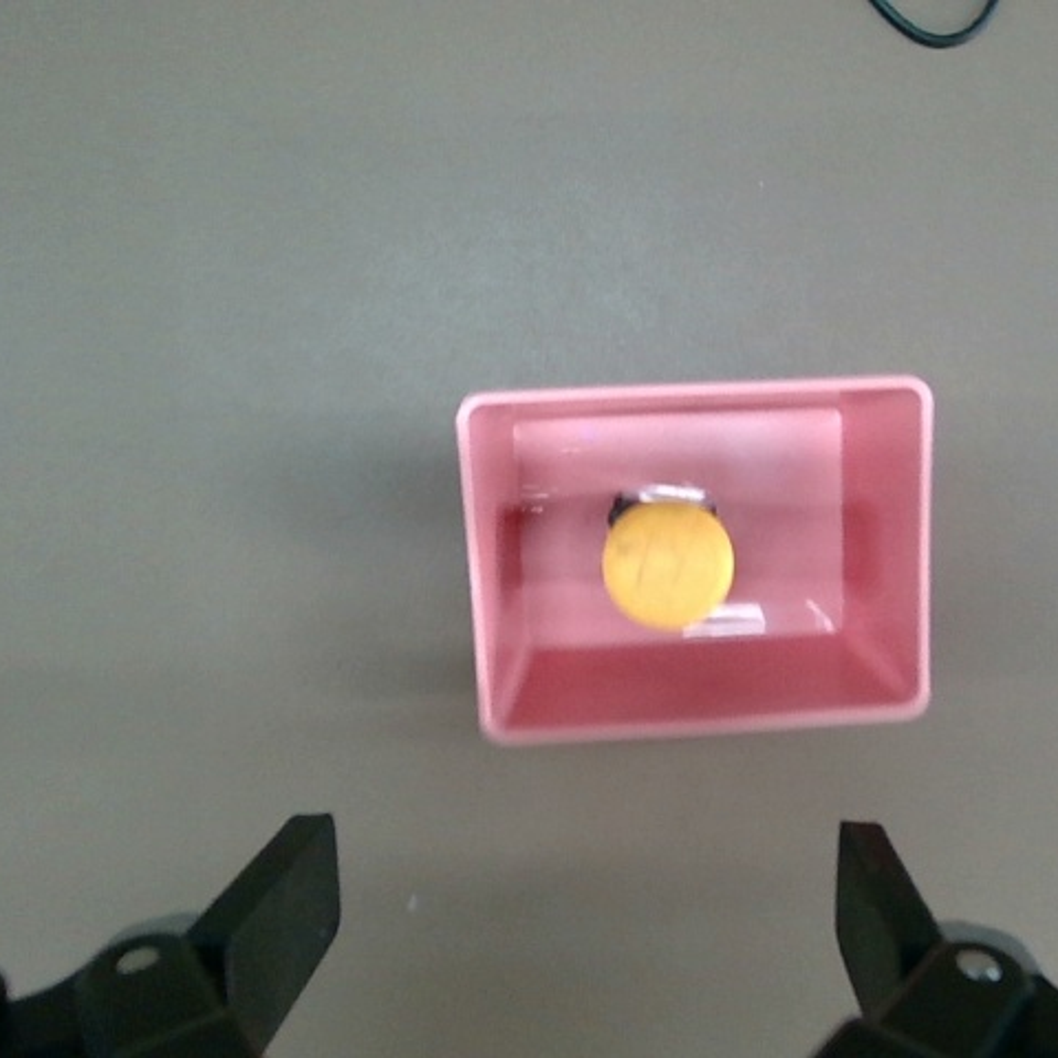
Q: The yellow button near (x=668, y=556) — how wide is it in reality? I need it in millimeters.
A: It measures about 38 millimeters.
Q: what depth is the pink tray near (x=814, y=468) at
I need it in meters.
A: Maybe 0.330 meters.
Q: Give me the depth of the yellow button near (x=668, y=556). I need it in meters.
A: Approximately 0.248 meters.
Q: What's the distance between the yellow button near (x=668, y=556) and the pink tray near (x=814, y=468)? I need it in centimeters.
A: Straight line: 10.6 centimeters.
